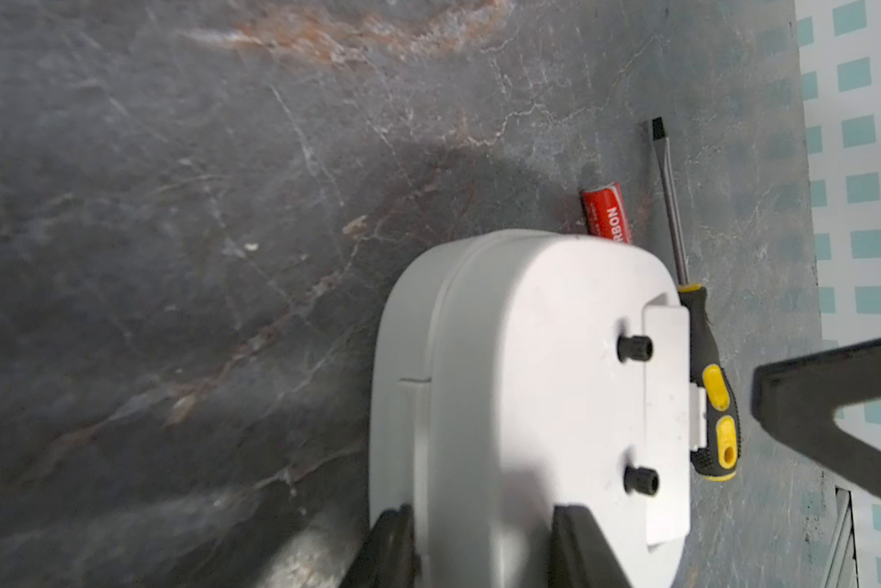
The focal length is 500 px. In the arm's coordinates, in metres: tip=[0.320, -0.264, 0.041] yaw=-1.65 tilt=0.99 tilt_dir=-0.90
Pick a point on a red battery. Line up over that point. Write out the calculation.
Red battery: pixel (606, 212)
Spot straight below the gripper: (474, 541)
Offset right in the picture ≈ 0.090 m
Offset up in the picture ≈ 0.077 m
Picture right, in the arm's axes = (cos(yaw), sin(yaw)) = (cos(-1.65), sin(-1.65)) = (-0.079, -0.997)
Picture up, in the arm's axes = (-sin(yaw), cos(yaw)) = (0.997, -0.079)
Move = offset right * picture right + offset up * picture up = 0.090 * (-0.079, -0.997) + 0.077 * (0.997, -0.079) = (0.070, -0.096) m
Goal = tip + move = (0.320, -0.264) + (0.070, -0.096) = (0.390, -0.360) m
Distance to move = sqrt(0.070^2 + (-0.096)^2) = 0.119 m
Lined up before moving (within 0.02 m)? 0.119 >= 0.02, so no
